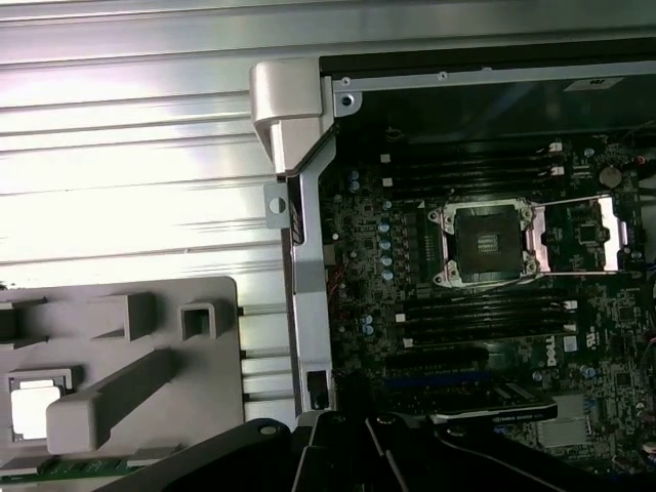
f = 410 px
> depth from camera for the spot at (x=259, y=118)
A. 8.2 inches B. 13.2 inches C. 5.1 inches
A
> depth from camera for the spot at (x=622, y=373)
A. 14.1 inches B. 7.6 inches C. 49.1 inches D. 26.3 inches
A
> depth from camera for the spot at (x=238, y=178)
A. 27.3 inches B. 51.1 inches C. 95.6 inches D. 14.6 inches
D
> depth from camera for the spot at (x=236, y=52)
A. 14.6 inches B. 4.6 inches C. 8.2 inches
A
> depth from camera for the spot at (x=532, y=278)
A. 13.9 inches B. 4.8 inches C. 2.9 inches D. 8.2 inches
A
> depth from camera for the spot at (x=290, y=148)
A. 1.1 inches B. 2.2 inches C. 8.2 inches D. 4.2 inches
C
